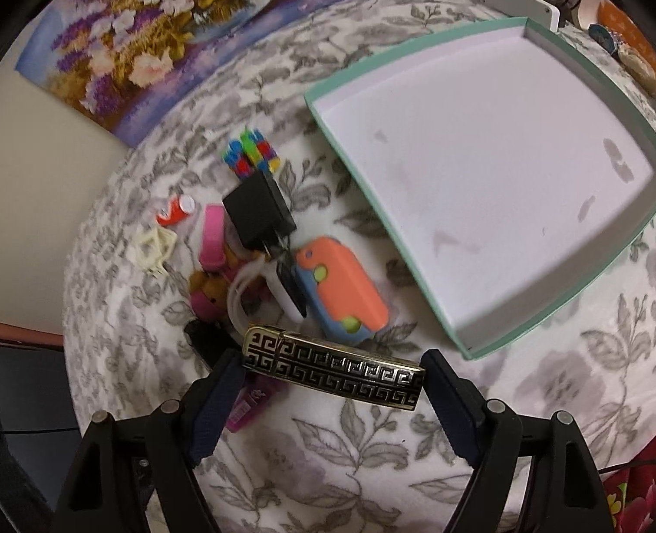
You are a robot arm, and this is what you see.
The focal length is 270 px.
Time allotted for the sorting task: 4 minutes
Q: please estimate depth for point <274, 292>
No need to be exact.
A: From the viewpoint of this photo, point <274, 292> is 150 millimetres away.
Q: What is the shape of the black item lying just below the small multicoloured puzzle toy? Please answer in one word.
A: Cube
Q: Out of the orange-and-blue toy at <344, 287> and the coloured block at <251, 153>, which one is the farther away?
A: In terms of distance to the camera, between the orange-and-blue toy at <344, 287> and the coloured block at <251, 153> the larger belongs to the coloured block.
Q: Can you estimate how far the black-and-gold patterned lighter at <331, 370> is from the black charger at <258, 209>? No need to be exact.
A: The distance from the black charger at <258, 209> to the black-and-gold patterned lighter at <331, 370> is 127 millimetres.
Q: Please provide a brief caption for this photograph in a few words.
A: Assorted small items on a floral tablecloth
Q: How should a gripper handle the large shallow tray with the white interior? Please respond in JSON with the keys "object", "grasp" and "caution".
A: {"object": "shallow tray with white interior", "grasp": "pinch the raised rim", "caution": "keep it level while lifting"}
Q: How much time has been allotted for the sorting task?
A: The sorting task has been allotted 4 minutes.
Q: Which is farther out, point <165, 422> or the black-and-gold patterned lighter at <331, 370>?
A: Given point <165, 422> and the black-and-gold patterned lighter at <331, 370>, the farther one from the lens is the black-and-gold patterned lighter at <331, 370>.
